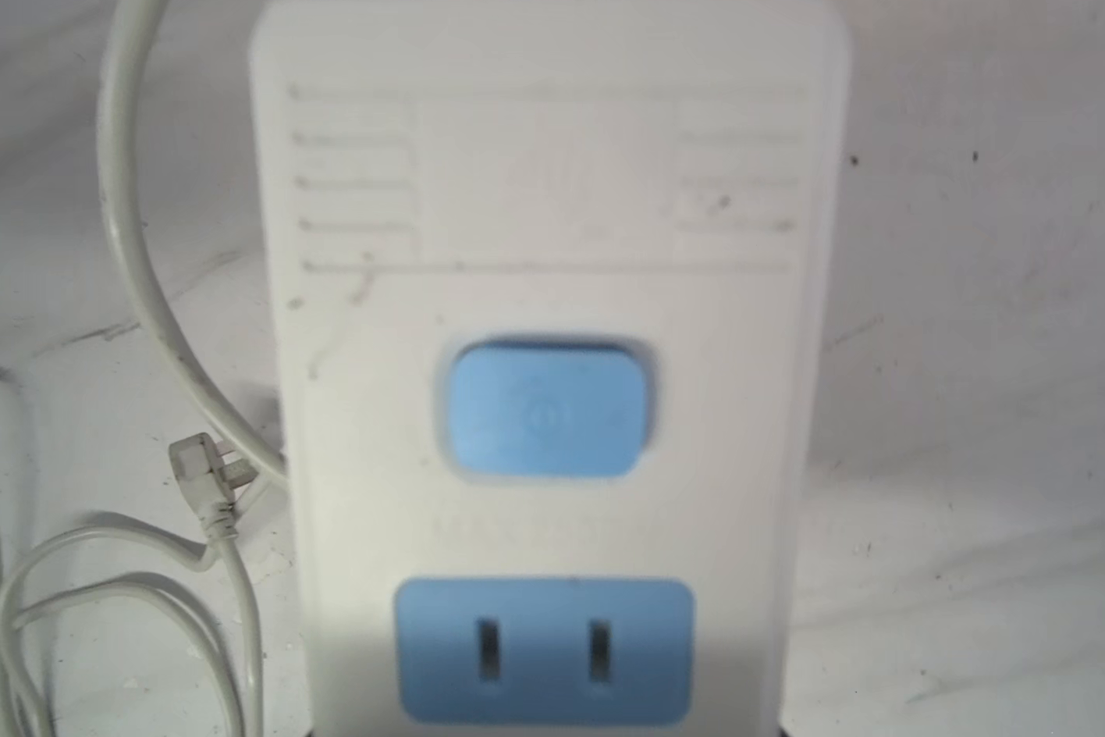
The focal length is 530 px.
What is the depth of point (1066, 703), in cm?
20.7
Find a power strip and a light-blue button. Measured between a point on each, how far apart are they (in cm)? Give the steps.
Power strip: pixel (545, 193), depth ≈ 5.4 cm
Light-blue button: pixel (548, 409), depth ≈ 5.6 cm
Offset across the image ≈ 2.1 cm
Depth offset = 5.6 − 5.4 = 0.2 cm
Total distance = √(offset across the image² + depth offset²) = √(2.1² + 0.2²) = 2.1 cm
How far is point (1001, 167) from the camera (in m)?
0.23
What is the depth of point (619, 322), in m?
0.06
